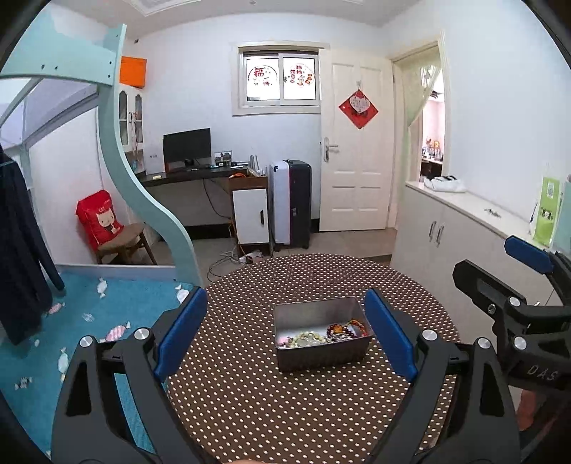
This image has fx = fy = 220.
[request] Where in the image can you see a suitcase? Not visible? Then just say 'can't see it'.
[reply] column 293, row 202
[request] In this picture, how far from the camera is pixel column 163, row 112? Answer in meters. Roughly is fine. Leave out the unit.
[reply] 1.77
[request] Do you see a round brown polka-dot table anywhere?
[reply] Yes
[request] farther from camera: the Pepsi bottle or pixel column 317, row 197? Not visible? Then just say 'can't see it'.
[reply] can't see it
